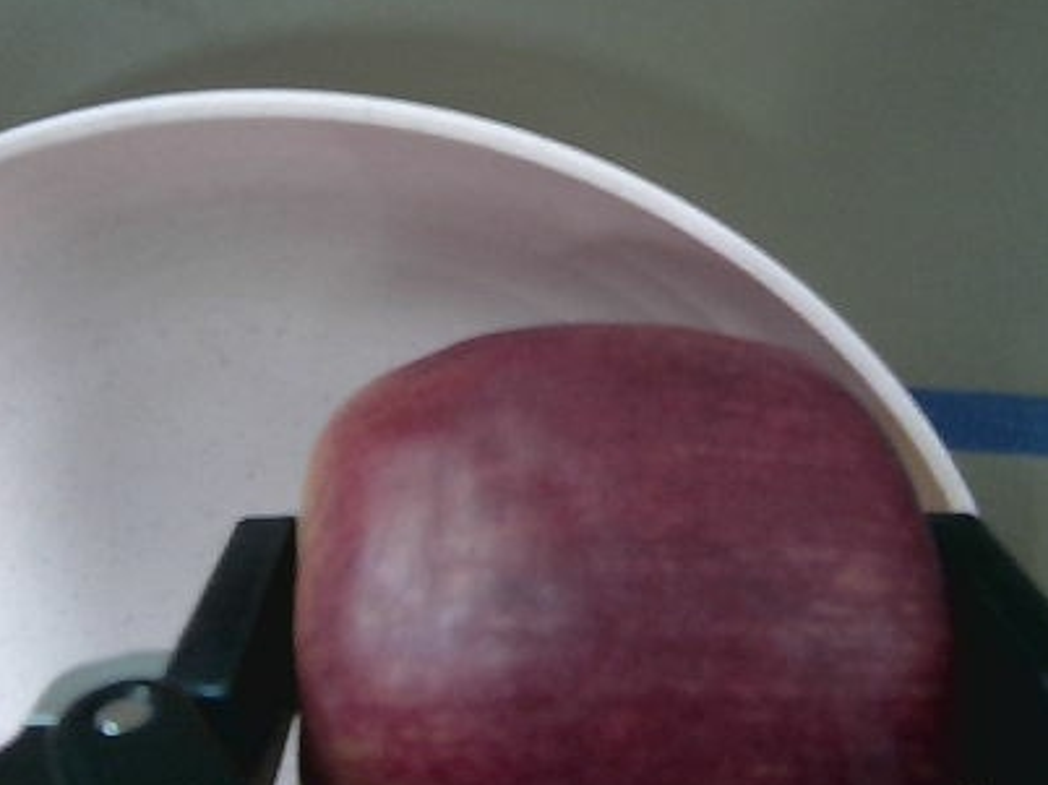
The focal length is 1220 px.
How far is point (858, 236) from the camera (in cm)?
17.5
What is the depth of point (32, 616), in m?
0.192
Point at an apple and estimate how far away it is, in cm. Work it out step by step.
Pixel: (626, 642)
Opposite edges: (295, 612), (945, 612)
Apparent size = 945 - 295 = 650 px
Actual size ~ 6.7 cm
Depth = focal length * actual size / apparent size = 1220 * 6.7 / 650 = 12.6 cm
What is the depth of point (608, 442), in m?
0.123
